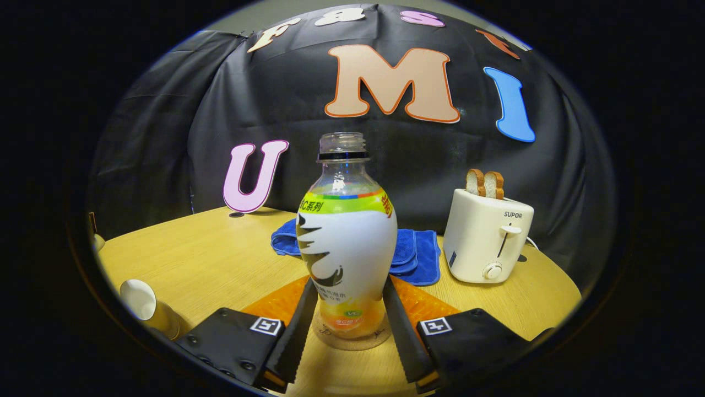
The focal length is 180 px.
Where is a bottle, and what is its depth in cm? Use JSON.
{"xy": [346, 216], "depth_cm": 8.2}
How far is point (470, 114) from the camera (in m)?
0.285
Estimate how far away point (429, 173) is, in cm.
36.2
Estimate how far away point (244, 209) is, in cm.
48.2
